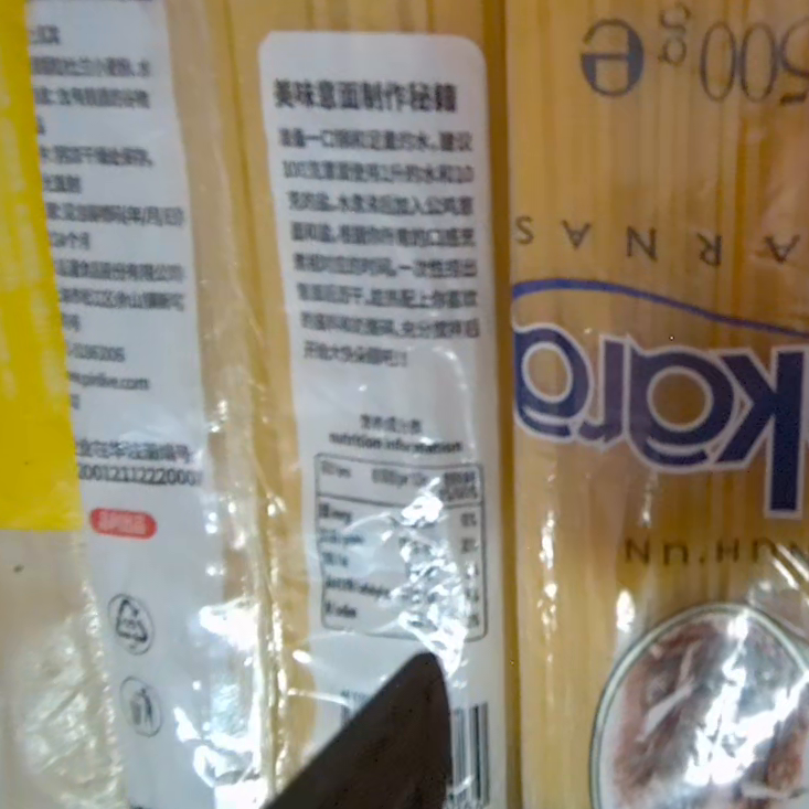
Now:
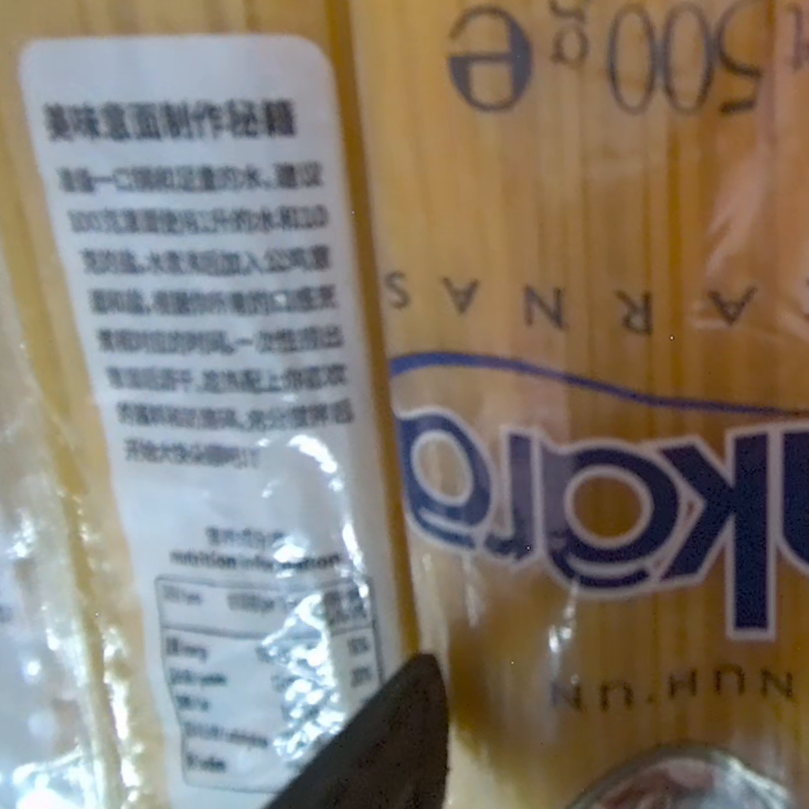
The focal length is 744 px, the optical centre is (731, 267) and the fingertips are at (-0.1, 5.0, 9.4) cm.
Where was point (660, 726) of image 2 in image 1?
[707, 584]
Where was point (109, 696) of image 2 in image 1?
[269, 550]
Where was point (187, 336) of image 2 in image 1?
[361, 260]
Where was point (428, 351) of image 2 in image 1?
[545, 278]
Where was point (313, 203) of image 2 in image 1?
[464, 163]
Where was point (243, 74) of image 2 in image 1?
[422, 63]
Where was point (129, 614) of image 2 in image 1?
[292, 484]
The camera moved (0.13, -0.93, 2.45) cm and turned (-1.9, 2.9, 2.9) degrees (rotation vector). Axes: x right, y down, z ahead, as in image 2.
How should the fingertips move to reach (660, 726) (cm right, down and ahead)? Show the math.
In image 1: (707, 584)
Lens distortion: small
With the camera's turn undone = (707, 584) rotated by (1.9, -2.9, -2.9) degrees = (685, 558)
Shift in y = 558 - 726 = -168 px
Pixels from centre = 558 - 267 = 291 px
Depth = (focal length * move down - pixels from centre * move ahead) / shift = (744 * (-0.93) - 291 * 2.45) / (-168) = (-691.92 - 712.95) / (-168) = -1404.87 / (-168) = 8.4 cm
Right of the camera ≈ -0.8 cm
Down from the camera ≈ 4.8 cm
From the fingertips = (right, down, depth) - fingertips = (-0.8, 4.8, 8.4) - (-0.1, 5.0, 9.4) = (-0.7, -0.2, -1.0) cm
Between the fingers? yes
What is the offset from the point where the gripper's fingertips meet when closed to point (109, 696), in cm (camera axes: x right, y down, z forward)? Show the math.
In image 1: (269, 550)
Lens distortion: small
With the camera's turn undone = (269, 550) rotated by (1.9, -2.9, -2.9) degrees = (236, 555)
Shift in y = 555 - 696 = -141 px
Pixels from centre = 555 - 267 = 288 px
Depth = (focal length * move down - pixels from centre * move ahead) / shift = (744 * (-0.93) - 288 * 2.45) / (-141) = (-691.92 - 705.6) / (-141) = -1397.52 / (-141) = 9.9 cm
Right of the camera ≈ -8.3 cm
Down from the camera ≈ 5.4 cm
From the fingertips = (right, down, depth) - fingertips = (-8.3, 5.4, 9.9) - (-0.1, 5.0, 9.4) = (-8.2, 0.4, 0.5) cm
Between the fingers? no
